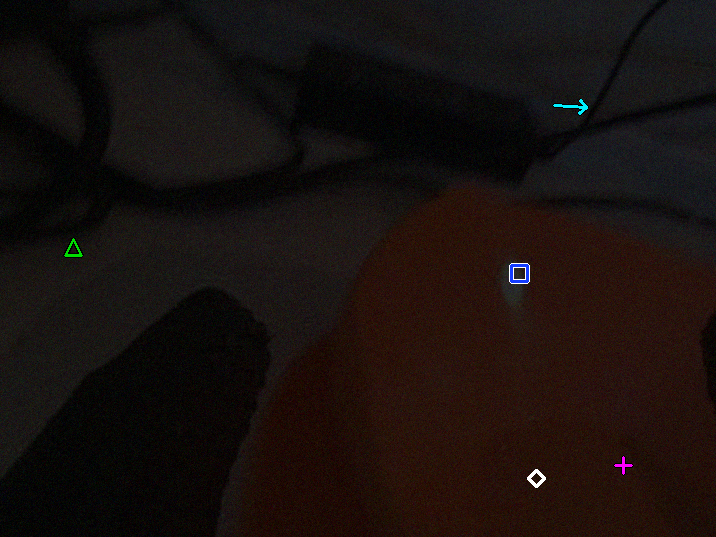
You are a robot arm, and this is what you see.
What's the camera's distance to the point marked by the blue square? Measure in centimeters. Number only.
24.3

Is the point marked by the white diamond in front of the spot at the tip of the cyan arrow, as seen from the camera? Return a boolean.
true

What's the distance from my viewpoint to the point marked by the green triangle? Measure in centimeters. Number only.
27.6

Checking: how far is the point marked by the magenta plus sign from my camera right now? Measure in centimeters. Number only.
24.3

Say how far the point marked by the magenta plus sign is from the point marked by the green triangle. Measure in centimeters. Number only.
20.6

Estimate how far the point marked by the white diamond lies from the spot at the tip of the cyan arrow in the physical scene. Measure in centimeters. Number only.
25.2

